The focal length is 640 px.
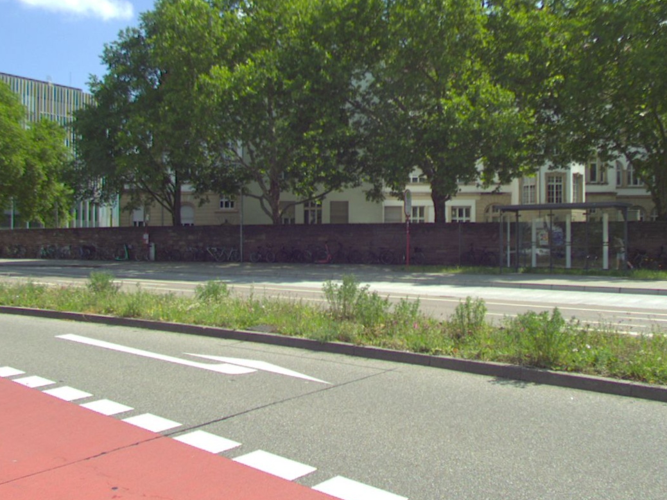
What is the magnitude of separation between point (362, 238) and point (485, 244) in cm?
661

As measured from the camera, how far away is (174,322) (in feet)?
31.3

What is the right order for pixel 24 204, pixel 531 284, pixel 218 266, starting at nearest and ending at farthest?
pixel 531 284 < pixel 218 266 < pixel 24 204

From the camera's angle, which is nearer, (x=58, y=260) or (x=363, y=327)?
(x=363, y=327)

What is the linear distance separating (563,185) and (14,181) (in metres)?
48.2

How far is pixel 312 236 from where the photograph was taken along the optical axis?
3642cm

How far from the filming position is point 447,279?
2320 centimetres

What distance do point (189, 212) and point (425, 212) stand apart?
23179 mm

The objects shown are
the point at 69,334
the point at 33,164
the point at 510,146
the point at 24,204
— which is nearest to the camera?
the point at 69,334

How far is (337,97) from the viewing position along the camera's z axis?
29119 millimetres

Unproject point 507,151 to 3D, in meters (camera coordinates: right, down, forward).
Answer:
(6.90, -3.80, 25.32)

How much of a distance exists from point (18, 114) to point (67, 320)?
176 ft

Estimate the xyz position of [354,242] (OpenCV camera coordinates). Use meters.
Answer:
(1.15, -0.45, 35.37)

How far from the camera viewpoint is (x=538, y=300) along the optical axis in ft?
57.8

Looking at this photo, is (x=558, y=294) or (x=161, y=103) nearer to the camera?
(x=558, y=294)

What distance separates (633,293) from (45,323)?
15.3 metres

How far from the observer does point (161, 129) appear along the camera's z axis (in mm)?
34327

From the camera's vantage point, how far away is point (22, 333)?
9.39m

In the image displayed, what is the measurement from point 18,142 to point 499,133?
44648 millimetres

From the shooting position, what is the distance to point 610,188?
2425 inches

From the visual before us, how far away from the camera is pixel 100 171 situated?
37116 millimetres

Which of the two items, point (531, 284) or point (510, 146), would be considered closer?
point (531, 284)

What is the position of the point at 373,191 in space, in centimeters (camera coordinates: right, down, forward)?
(261, -377, 4207)
